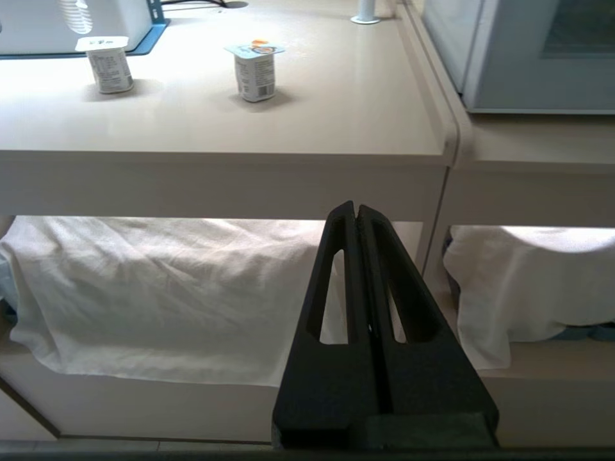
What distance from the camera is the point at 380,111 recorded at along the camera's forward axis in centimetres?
52.9

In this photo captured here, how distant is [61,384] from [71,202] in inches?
22.12

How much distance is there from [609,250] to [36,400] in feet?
3.997

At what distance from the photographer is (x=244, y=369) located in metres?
0.810

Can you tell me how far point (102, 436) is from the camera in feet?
3.587

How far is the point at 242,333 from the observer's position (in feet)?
2.672

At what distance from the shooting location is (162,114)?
0.536 meters

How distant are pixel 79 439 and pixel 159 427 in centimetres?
25.4

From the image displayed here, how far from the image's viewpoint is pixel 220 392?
876 millimetres

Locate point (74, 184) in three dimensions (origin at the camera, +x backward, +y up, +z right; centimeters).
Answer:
(-50.7, 5.6, -27.8)

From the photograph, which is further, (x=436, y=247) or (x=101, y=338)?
(x=101, y=338)

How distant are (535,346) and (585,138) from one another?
1.661 feet

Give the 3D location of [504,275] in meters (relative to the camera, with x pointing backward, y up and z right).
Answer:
(-0.750, -0.083, 0.363)

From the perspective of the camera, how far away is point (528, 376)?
0.786m

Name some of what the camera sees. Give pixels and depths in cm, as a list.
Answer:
- lid [252,51]: 52.1 cm

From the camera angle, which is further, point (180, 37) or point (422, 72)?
point (180, 37)

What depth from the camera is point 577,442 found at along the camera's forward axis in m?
0.944

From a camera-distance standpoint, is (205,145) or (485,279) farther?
(485,279)
